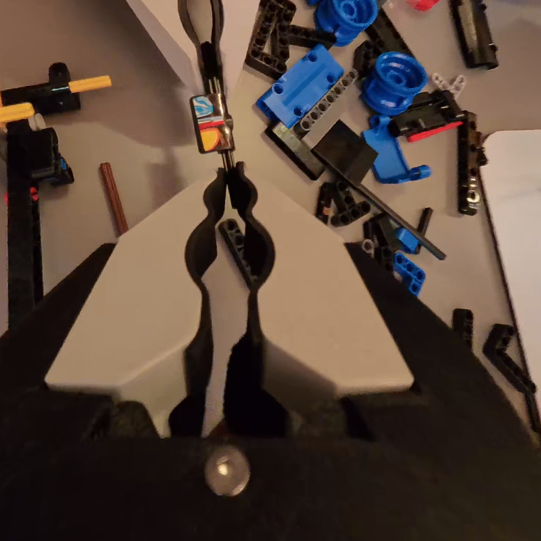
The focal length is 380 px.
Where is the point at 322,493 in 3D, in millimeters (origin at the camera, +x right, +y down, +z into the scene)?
(6, 27, 54)

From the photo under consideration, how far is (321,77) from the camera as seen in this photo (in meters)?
0.21

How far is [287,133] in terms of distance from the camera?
19.6 centimetres

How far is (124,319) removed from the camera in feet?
0.24

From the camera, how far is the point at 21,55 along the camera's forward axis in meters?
0.15

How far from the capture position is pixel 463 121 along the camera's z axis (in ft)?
0.83

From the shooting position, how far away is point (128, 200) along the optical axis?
0.553ft

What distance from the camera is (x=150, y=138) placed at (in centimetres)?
17.3

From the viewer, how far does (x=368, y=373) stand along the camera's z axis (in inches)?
2.83

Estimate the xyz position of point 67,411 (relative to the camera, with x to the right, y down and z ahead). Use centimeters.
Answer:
(-3.2, 2.1, 6.1)

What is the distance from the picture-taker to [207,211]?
4.04 inches
